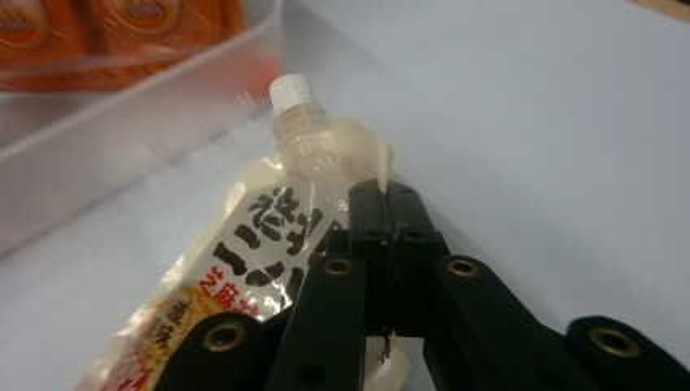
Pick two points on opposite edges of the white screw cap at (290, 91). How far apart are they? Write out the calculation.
Real size ≈ 1.6 cm
Edges: (271, 99), (307, 84)
Size in the image = √((307 − 271)² + (99 − 84)²) = 39 px
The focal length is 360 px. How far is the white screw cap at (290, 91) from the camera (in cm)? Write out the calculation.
Distance = focal length × real size / size in the image = 360 × 1.6 / 39 = 14.8 cm
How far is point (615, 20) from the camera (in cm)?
21.8
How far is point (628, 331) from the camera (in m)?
0.058
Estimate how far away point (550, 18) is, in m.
0.225
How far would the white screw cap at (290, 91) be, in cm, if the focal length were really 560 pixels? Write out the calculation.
Distance = focal length × real size / size in the image = 560 × 1.6 / 39 = 23.0 cm
